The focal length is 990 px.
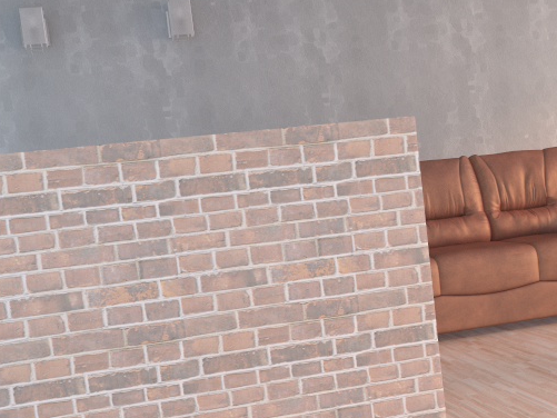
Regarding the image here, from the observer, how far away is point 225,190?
2.92 metres

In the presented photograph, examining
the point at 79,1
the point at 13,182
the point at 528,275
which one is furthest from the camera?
the point at 79,1

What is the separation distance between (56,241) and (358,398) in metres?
1.00

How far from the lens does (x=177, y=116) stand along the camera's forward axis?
6547 mm

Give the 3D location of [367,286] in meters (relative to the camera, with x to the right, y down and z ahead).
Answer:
(0.27, 0.24, 2.99)

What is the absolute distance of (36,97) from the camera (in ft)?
21.0

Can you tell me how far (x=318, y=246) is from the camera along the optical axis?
9.74 feet

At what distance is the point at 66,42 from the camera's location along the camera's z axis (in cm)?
643

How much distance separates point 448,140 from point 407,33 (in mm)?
779

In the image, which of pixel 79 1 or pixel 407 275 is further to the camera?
pixel 79 1

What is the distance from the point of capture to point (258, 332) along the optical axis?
294cm

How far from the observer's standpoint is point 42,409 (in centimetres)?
283

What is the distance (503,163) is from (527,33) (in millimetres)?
1479

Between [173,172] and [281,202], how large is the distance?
0.32 m

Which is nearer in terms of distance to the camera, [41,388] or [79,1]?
[41,388]

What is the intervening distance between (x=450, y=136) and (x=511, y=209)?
3.70 ft

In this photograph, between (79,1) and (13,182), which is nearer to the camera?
(13,182)

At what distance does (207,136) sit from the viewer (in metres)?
2.91

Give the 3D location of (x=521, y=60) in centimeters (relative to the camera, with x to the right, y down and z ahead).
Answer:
(173, -105, 696)

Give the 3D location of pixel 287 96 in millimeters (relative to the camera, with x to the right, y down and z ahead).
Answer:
(66, -745, 6669)

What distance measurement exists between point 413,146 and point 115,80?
12.5 feet

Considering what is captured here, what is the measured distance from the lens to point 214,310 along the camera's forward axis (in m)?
2.91

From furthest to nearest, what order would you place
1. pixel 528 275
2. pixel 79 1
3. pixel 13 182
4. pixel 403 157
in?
pixel 79 1, pixel 528 275, pixel 403 157, pixel 13 182
